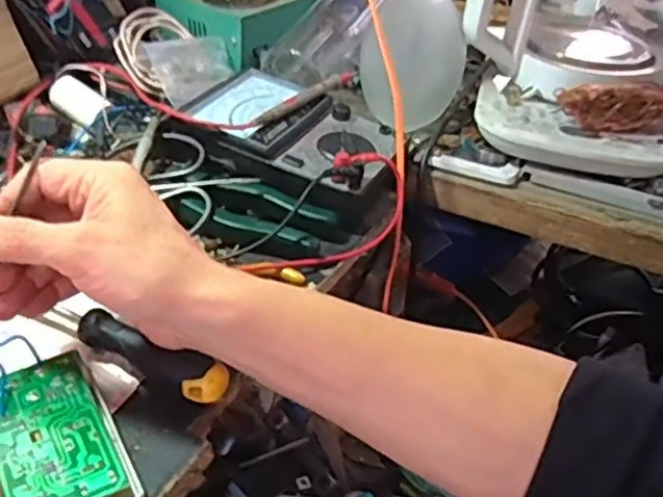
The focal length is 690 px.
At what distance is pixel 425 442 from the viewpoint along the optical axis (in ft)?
1.156

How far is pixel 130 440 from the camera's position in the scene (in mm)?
371

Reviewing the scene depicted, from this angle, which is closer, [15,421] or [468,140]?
[15,421]

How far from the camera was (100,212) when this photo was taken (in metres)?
0.350

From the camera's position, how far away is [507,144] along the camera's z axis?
0.559m

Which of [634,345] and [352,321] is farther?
[634,345]

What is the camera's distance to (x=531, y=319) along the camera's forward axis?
36.45 inches

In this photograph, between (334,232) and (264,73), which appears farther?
(264,73)

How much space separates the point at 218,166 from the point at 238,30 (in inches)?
7.05

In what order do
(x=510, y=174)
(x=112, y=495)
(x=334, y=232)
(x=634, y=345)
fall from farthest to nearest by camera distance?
(x=634, y=345) → (x=510, y=174) → (x=334, y=232) → (x=112, y=495)

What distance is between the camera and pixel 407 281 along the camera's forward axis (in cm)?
65.2

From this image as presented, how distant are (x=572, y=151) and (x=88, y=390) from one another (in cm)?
39.1

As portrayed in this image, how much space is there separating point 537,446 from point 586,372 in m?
0.045

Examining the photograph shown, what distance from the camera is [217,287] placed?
344 mm

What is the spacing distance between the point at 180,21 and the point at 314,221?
0.305 m

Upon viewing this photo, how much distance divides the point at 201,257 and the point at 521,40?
1.237ft

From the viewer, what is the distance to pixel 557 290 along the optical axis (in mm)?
897

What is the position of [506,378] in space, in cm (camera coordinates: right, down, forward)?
(8.6, 6.5, 34.5)

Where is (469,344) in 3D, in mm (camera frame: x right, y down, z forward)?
(69, 48, 349)

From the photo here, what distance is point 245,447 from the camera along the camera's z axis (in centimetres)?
56.1

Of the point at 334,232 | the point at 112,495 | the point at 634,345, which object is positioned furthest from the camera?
the point at 634,345

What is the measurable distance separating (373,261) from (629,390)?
0.329m

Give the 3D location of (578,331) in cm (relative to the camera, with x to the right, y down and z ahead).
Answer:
(30.9, 10.4, 88.0)
